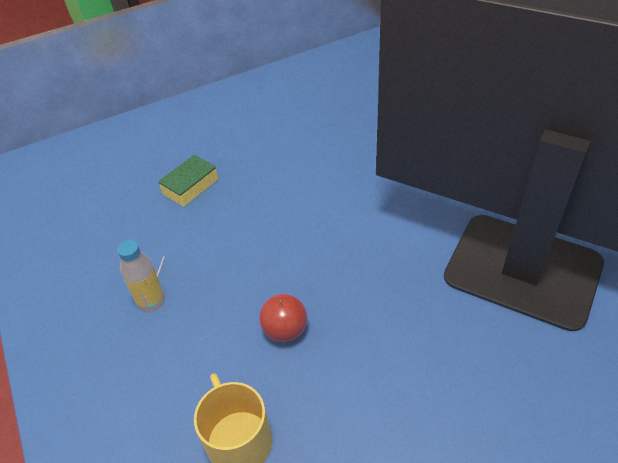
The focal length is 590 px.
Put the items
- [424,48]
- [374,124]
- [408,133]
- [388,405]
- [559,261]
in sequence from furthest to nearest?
[374,124]
[559,261]
[408,133]
[388,405]
[424,48]

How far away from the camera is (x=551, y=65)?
69.2 centimetres

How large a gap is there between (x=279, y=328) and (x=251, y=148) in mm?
475

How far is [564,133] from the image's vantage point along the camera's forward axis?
0.74 m

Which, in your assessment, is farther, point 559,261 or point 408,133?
point 559,261

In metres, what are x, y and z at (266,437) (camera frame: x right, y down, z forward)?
(-0.054, 0.259, 0.743)

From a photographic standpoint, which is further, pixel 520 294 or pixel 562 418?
pixel 520 294

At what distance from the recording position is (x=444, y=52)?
0.75 meters

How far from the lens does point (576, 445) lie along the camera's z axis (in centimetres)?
75.8

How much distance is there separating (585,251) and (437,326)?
286 millimetres

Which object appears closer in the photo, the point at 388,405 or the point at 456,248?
the point at 388,405

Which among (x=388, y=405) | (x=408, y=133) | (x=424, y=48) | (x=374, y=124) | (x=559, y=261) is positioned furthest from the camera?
(x=374, y=124)

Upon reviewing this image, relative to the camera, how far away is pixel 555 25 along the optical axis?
65.7 centimetres

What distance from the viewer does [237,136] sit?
4.034ft

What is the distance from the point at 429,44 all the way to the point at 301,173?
1.449ft

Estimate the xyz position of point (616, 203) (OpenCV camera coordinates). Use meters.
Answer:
(0.405, -0.037, 0.775)

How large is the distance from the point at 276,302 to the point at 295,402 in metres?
0.14

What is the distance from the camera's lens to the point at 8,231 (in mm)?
1084

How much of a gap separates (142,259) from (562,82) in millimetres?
614

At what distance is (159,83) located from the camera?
51.43 inches

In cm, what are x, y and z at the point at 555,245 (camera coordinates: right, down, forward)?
(40.4, 2.2, 96.9)

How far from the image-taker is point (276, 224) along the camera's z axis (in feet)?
3.45

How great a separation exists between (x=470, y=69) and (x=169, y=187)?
0.58m
